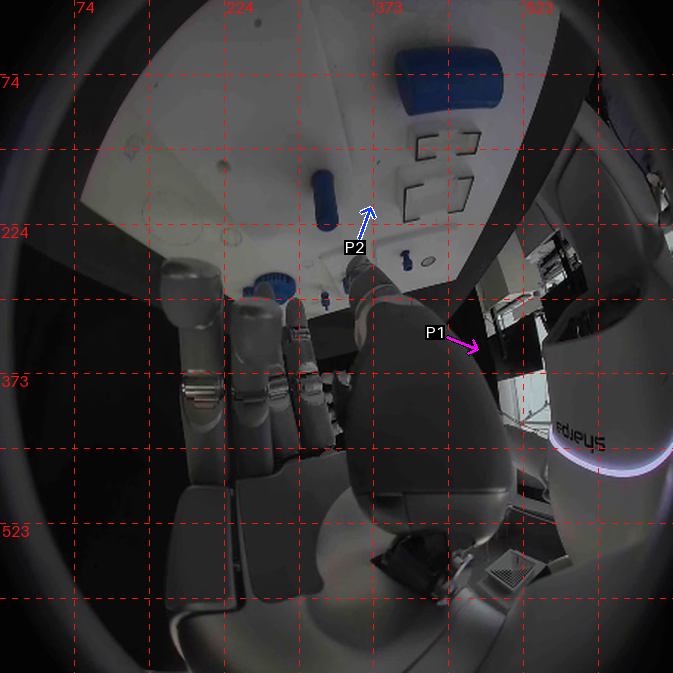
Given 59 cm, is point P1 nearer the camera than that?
no
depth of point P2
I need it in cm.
18.2
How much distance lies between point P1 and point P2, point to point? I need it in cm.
165.9
